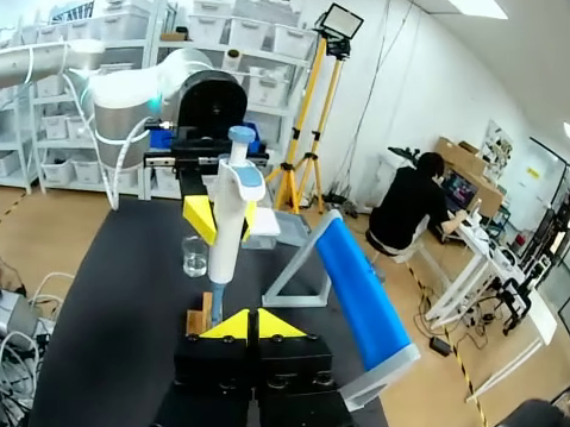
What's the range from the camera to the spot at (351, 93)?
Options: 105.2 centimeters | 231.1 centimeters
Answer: 231.1 centimeters
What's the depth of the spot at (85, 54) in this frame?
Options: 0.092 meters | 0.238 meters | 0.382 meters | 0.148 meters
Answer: 0.382 meters
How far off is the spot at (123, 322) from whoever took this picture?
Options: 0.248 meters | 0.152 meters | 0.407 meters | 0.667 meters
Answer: 0.407 meters
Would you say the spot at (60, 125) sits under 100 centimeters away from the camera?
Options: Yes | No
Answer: No
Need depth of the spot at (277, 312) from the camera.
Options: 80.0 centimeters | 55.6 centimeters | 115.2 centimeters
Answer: 55.6 centimeters
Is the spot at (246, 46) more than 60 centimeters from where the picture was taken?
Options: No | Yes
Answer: Yes
